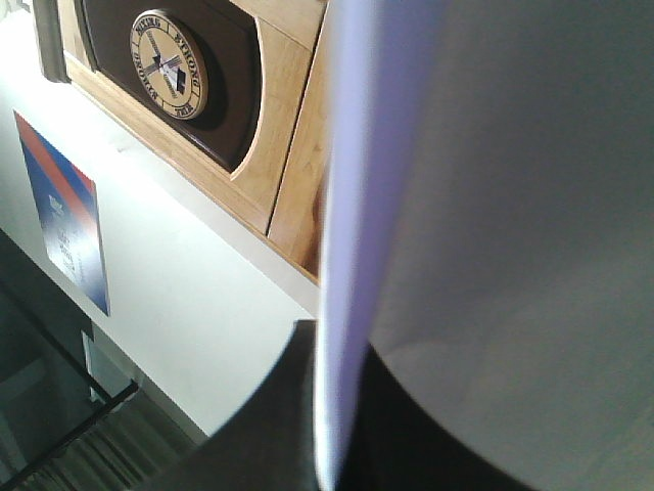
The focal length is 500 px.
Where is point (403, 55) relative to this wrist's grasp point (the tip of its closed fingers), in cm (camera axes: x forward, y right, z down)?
(16.2, 4.6, -12.8)

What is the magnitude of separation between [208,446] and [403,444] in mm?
26

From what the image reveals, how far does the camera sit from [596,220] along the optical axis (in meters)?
0.335

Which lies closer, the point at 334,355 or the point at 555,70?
the point at 334,355

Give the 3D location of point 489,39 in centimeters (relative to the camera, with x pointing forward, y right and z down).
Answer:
(31.7, 10.6, -12.0)

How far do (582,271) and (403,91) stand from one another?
0.682 feet

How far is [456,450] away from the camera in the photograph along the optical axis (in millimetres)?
70

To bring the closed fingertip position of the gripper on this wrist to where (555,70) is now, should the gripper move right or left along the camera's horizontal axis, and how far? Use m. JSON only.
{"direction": "right", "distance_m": 0.140}

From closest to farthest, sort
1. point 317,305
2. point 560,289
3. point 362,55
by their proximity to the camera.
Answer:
point 362,55, point 560,289, point 317,305

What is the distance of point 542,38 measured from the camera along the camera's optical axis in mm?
300

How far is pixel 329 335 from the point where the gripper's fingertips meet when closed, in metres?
0.017

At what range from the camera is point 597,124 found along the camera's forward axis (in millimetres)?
303

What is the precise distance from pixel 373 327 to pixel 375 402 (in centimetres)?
41.3

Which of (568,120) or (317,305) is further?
(317,305)

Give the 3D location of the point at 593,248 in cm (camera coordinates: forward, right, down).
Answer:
(34.8, 18.7, 1.2)

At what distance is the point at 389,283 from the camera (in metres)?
0.460

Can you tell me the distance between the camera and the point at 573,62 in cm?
29.5

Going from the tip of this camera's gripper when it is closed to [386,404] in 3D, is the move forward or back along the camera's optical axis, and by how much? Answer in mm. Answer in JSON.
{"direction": "back", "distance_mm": 40}

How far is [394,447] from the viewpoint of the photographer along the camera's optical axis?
68mm

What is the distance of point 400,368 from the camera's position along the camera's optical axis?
486mm

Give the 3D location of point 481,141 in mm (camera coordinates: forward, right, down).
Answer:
(350, 111, -62)

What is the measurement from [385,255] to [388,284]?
6.6 centimetres

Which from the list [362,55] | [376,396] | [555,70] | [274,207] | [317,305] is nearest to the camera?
[376,396]

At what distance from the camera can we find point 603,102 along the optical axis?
29.5cm

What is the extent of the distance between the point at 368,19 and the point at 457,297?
0.280 meters

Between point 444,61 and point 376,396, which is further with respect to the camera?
point 444,61

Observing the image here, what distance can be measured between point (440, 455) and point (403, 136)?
28.2 centimetres
